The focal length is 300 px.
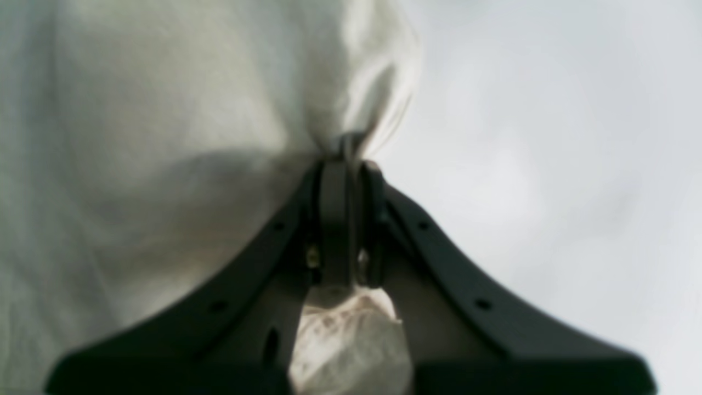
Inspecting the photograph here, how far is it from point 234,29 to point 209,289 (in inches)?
3.36

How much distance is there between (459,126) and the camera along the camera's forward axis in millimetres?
115

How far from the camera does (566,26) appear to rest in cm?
10.6

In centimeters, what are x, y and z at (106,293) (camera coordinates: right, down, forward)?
(-9.2, 3.6, 11.1)

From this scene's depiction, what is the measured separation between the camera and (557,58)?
109mm

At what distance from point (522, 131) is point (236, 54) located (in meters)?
0.107

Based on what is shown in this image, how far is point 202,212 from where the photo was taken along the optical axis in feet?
0.358

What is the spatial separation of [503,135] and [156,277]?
0.142 m

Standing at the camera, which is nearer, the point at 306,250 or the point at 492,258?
the point at 306,250

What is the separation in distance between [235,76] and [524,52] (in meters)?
0.103

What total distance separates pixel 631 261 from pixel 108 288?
0.208 m

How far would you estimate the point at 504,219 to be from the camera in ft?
0.398

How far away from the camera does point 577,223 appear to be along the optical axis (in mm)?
120

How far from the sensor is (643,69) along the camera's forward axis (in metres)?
0.109

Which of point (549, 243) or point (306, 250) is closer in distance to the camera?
point (306, 250)

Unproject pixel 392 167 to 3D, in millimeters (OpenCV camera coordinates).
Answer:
(16, -12, 121)

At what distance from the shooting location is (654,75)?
10.9 cm

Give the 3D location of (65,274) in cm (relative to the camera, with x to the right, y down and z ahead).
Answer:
(-10.5, 2.8, 10.9)

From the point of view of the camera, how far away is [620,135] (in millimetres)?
113

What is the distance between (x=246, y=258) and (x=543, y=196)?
0.112 meters
